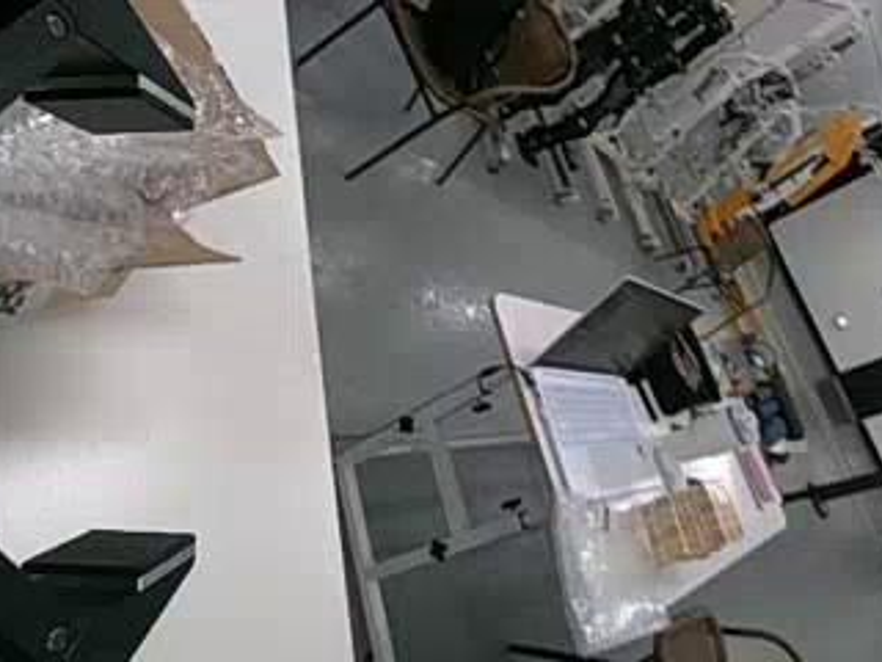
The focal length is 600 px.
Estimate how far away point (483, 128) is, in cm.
222.8
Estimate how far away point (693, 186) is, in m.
5.287
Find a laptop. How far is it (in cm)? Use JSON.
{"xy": [635, 324], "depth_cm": 109.8}
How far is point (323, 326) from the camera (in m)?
1.773
